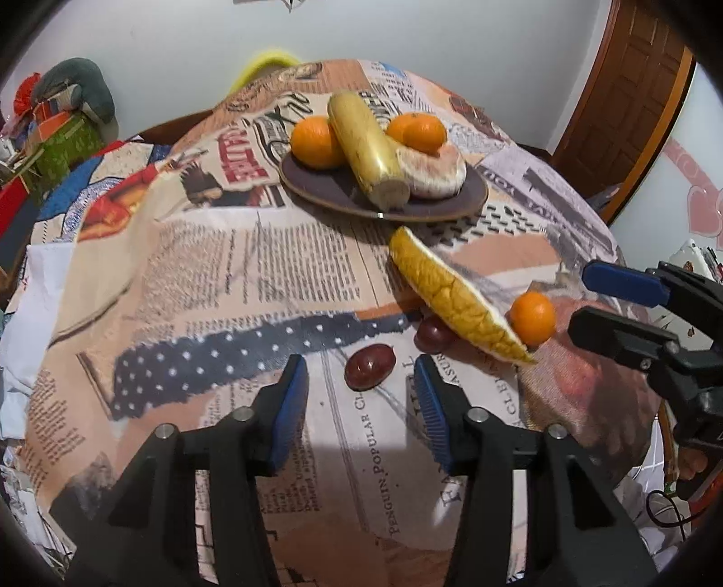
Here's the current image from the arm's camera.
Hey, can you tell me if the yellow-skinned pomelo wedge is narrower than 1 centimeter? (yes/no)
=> No.
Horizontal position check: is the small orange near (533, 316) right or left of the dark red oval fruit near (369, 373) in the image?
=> right
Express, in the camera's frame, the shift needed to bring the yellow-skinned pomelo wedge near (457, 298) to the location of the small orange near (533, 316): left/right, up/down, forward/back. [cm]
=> 5.5 to the right, 1.1 down and 1.1 forward
